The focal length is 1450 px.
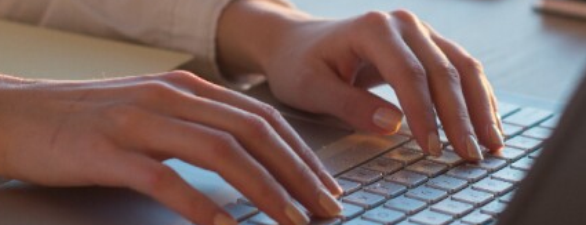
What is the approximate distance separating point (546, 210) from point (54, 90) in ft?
1.18

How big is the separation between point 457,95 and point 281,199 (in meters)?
0.21

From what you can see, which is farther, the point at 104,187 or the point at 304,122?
the point at 304,122

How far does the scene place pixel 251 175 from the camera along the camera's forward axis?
2.55ft

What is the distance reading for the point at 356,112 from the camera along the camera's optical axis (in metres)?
0.96

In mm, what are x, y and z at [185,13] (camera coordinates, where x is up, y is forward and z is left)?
(79, 1154, 85)

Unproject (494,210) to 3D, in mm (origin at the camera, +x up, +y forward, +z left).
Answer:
(-55, 817, -114)

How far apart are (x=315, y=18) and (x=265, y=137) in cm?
32

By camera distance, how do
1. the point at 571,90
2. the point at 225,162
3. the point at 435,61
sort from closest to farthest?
the point at 571,90, the point at 225,162, the point at 435,61

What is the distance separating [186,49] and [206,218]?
41cm

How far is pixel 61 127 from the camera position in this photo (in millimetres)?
816

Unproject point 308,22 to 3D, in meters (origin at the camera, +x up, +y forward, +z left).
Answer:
(0.07, 1.10, -0.01)

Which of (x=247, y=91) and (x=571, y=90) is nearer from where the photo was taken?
(x=571, y=90)

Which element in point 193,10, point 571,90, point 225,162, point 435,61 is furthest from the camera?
point 193,10

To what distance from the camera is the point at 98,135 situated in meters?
0.80

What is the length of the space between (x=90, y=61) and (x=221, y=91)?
0.24 meters

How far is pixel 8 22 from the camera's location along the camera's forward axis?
45.7 inches

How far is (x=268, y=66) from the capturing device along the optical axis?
1076mm

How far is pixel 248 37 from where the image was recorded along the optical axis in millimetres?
1107

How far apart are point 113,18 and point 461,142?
0.39 meters

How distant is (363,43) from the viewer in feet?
3.27

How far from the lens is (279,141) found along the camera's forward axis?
80 centimetres

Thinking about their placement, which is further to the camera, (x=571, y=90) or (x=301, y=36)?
(x=301, y=36)
